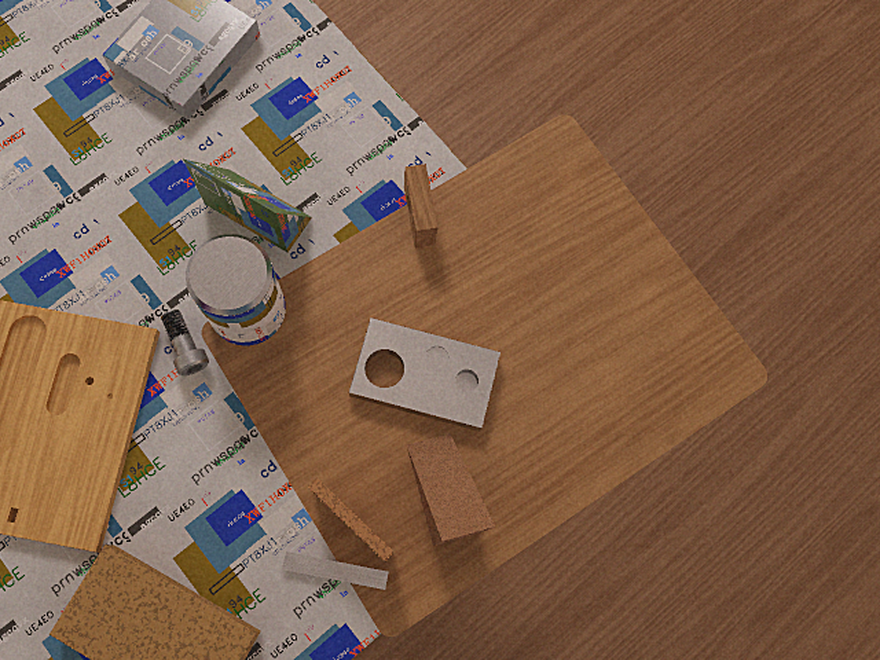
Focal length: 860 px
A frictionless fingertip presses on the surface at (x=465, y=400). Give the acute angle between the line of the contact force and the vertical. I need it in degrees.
0°
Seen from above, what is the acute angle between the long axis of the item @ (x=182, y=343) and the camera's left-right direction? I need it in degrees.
63°
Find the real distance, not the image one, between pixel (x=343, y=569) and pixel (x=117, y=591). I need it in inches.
7.6 in
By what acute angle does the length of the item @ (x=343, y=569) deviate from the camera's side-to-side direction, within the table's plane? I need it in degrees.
10°
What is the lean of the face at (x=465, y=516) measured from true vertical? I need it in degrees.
36°
